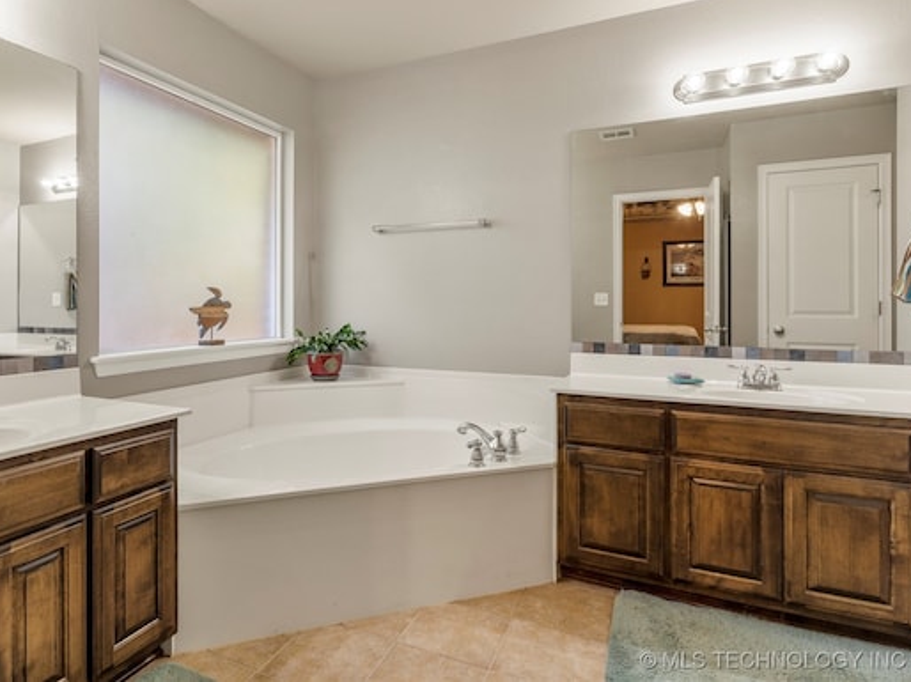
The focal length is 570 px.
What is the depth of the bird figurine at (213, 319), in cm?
289.6
